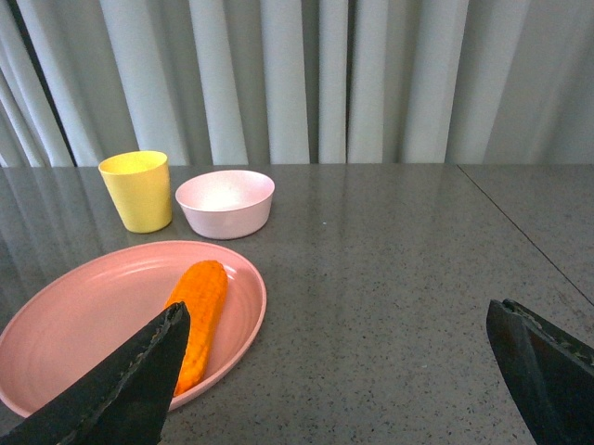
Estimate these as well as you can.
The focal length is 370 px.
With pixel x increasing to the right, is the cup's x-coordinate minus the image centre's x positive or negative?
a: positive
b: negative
b
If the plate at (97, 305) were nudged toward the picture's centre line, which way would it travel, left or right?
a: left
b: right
b
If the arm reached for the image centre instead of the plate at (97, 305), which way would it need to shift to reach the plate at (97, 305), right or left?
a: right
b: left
b
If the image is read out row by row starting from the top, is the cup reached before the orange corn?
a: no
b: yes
b
